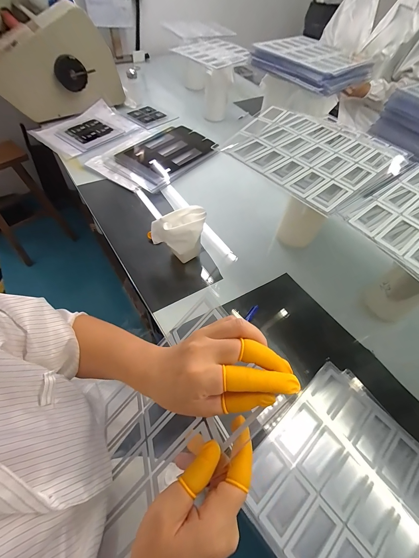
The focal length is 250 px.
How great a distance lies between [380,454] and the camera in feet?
1.252

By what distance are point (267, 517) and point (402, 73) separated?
1.622 m

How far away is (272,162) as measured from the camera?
443 mm

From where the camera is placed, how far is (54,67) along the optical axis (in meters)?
0.906

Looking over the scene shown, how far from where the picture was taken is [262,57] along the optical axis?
2.370 ft

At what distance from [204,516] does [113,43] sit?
6.298ft

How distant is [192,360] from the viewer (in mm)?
203

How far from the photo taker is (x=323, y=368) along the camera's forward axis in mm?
451

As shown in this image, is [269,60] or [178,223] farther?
[269,60]

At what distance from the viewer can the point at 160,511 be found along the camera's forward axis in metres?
0.190

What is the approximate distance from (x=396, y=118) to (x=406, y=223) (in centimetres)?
49.0

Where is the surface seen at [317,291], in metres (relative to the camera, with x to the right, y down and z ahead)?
(0.383, 0.044, 0.868)

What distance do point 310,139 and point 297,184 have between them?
158 millimetres

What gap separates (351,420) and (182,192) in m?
0.846

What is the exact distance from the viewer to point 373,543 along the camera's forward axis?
32.5cm

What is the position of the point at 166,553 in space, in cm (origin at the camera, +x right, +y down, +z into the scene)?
(-3.1, 19.5, 17.4)

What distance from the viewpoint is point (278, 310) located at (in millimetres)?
818

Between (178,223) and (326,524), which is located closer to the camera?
(326,524)

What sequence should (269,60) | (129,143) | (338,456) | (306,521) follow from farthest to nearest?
(129,143) → (269,60) → (338,456) → (306,521)

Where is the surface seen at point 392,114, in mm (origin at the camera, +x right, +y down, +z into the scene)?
(489, -439, 656)

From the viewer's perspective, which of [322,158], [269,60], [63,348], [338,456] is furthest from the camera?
[269,60]

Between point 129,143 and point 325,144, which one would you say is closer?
point 325,144

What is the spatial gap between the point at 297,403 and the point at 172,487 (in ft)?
0.919
